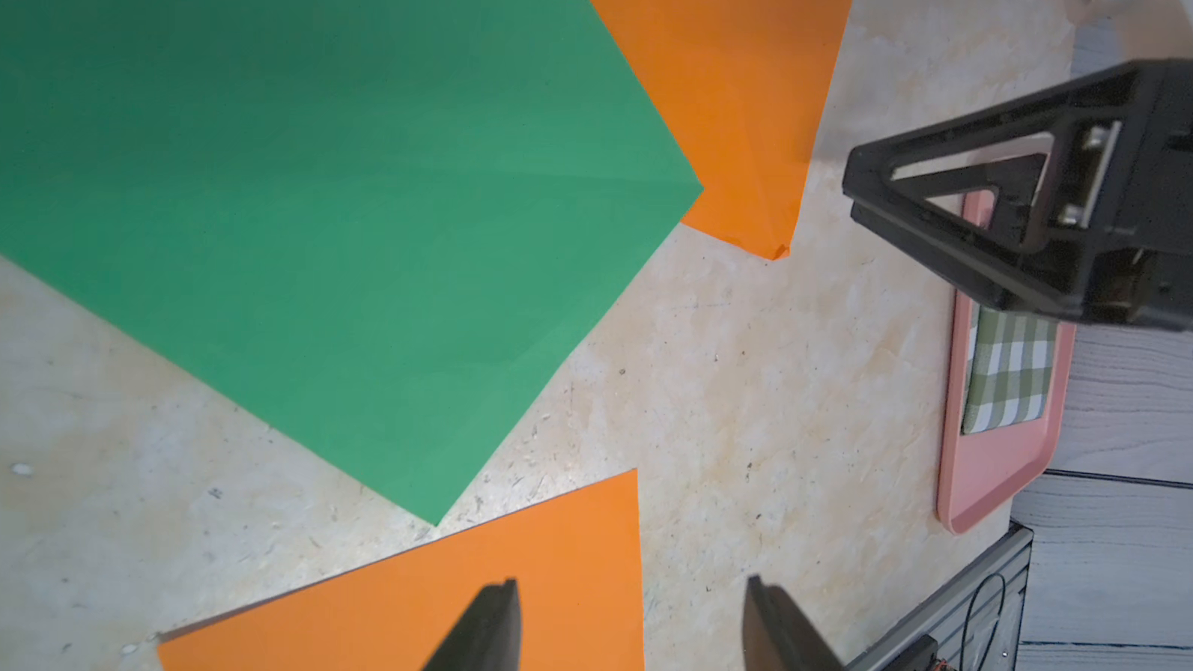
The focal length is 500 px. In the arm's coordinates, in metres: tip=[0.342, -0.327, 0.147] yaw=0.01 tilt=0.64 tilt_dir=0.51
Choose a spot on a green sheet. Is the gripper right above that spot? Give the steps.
Green sheet: pixel (272, 151)
Going straight down, the gripper lands at: (439, 395)
Offset right in the picture ≈ -0.046 m
Offset up in the picture ≈ 0.084 m
Picture right, in the arm's axes = (cos(yaw), sin(yaw)) = (cos(0.01), sin(0.01)) = (1.000, 0.010)
Picture up, in the arm's axes = (-sin(yaw), cos(yaw)) = (-0.010, 1.000)
Move = offset right × picture right + offset up × picture up = -0.046 × (1.000, 0.010) + 0.084 × (-0.010, 1.000) = (-0.047, 0.084) m
Goal = tip + move = (0.342, -0.327) + (-0.047, 0.084) = (0.295, -0.243) m
Distance to move = √((-0.047)² + 0.084²) = 0.096 m
Lined up (within 0.02 m)? 0.096 ≥ 0.02, so no
